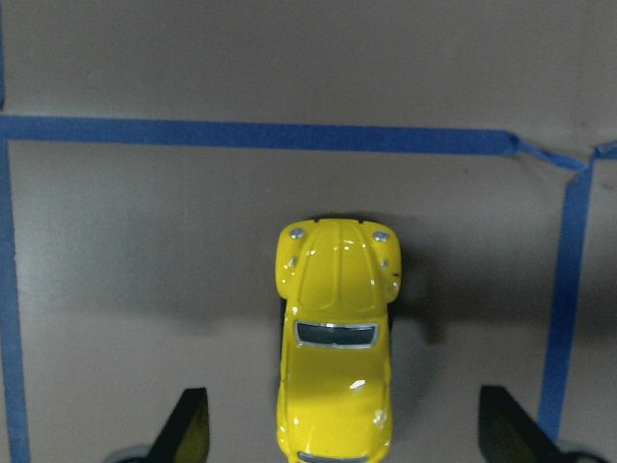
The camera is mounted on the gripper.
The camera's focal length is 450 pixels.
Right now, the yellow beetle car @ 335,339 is 2.0 cm from the gripper tips.
